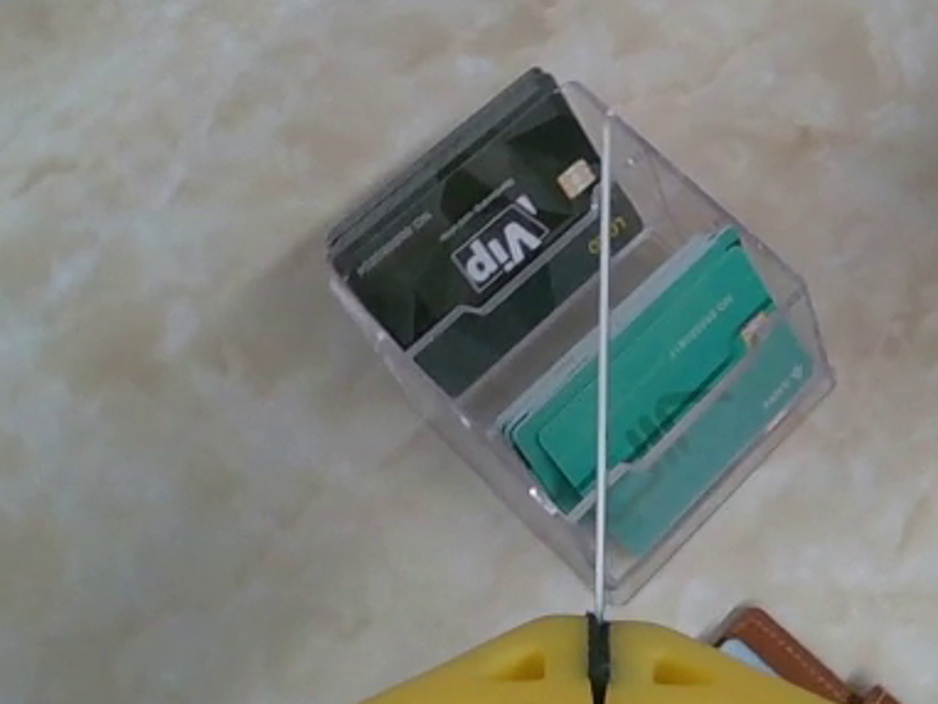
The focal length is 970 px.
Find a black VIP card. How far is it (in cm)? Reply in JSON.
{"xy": [444, 244], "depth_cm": 28.8}
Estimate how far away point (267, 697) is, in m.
0.293
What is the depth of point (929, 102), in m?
0.373
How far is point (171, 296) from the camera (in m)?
0.365
